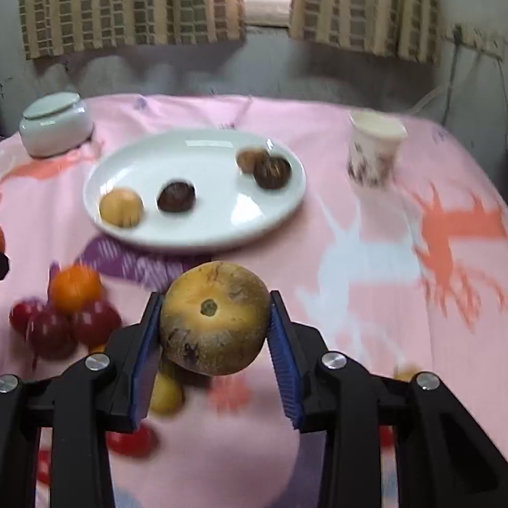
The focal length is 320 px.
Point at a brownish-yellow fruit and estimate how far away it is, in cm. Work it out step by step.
Pixel: (216, 308)
Opposite edges: (161, 309), (267, 327)
Span in pixels = √((267 − 161)² + (327 − 309)²) = 108 px
Real span ≈ 3.6 cm
Depth = focal length × real span ÷ span in pixels = 320 × 3.6 ÷ 108 = 10.7 cm
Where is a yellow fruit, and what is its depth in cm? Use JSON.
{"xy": [167, 395], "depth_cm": 17.7}
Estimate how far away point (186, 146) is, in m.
0.452
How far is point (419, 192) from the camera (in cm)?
35.2
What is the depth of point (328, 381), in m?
0.068
